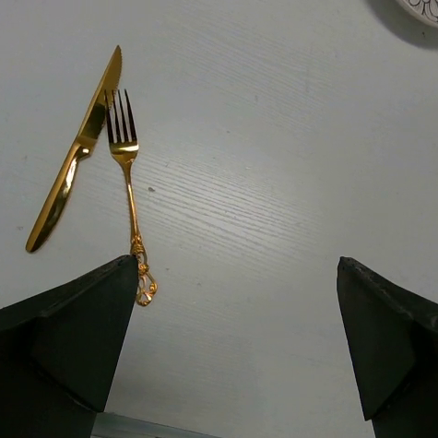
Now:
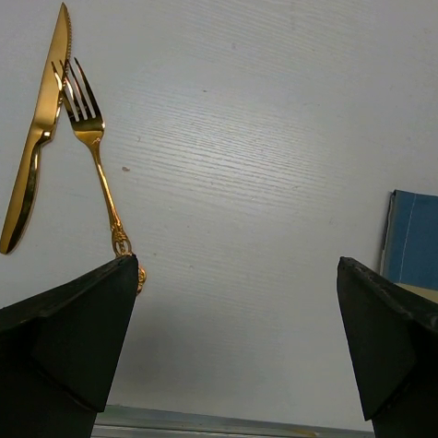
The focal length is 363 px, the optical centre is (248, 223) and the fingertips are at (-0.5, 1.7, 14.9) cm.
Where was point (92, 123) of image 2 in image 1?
[128, 145]
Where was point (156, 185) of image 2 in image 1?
[176, 207]
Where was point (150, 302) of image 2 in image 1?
[157, 314]
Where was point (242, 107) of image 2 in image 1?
[259, 149]
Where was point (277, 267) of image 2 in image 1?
[275, 293]
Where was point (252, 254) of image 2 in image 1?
[254, 278]
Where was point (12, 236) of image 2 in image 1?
[39, 236]
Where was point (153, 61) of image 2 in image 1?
[187, 101]
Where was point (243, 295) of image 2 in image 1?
[243, 316]
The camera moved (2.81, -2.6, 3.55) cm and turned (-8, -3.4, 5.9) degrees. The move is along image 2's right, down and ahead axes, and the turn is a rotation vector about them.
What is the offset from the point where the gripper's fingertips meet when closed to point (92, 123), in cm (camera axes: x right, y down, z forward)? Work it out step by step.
Same point in image 1: (128, 145)
Lens distortion: small
With the camera's turn undone = (128, 145) rotated by (8, 3.4, -5.9) degrees = (137, 104)
Shift in x = 137 - 92 = 45 px
Pixels from centre = 137 - 248 = -111 px
Depth = (focal length × move right - pixels from centre × move ahead) / shift = (363 × 2.81 - (-111) × 3.55) / 45 = (1020.03 - (-394.05)) / 45 = 1414.08 / 45 = 31.4 cm
Right of the camera ≈ -13.6 cm
Down from the camera ≈ -8.8 cm
Offset = (right, down, depth) - fingertips = (-13.6, -8.8, 31.4) - (-0.5, 1.7, 14.9) = (-13.1, -10.5, 16.5) cm
Would the fingertips close on that exact spot? no
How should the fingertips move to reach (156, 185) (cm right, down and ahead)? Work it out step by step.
Same point in image 1: (176, 207)
Lens distortion: small
With the camera's turn undone = (176, 207) rotated by (8, 3.4, -5.9) degrees = (193, 163)
Shift in x = 193 - 156 = 37 px
Pixels from centre = 193 - 248 = -55 px
Depth = (focal length × move right - pixels from centre × move ahead) / shift = (363 × 2.81 - (-55) × 3.55) / 37 = (1020.03 - (-195.25)) / 37 = 1215.28 / 37 = 32.8 cm
Right of the camera = (x - centre x) × depth / focal length = (156 - 248) × 32.8 / 363 = -8.3 cm
Down from the camera = (y - centre y) × depth / focal length = (185 - 223) × 32.8 / 363 = -3.4 cm
Offset = (right, down, depth) - fingertips = (-8.3, -3.4, 32.8) - (-0.5, 1.7, 14.9) = (-7.8, -5.1, 17.9) cm
Would the fingertips close on that exact spot? no
